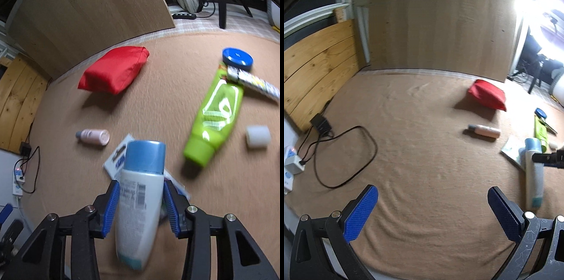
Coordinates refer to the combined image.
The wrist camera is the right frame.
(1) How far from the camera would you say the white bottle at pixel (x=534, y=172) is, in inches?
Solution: ~6.9 inches
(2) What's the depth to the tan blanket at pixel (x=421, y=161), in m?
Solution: ~0.237 metres
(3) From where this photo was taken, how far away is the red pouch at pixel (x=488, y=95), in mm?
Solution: ~281 millimetres
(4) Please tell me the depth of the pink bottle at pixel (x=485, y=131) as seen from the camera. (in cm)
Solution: ~25.2 centimetres
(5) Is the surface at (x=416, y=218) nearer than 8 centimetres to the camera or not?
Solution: no
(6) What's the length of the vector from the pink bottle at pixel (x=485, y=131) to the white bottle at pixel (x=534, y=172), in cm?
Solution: ~13.3 centimetres
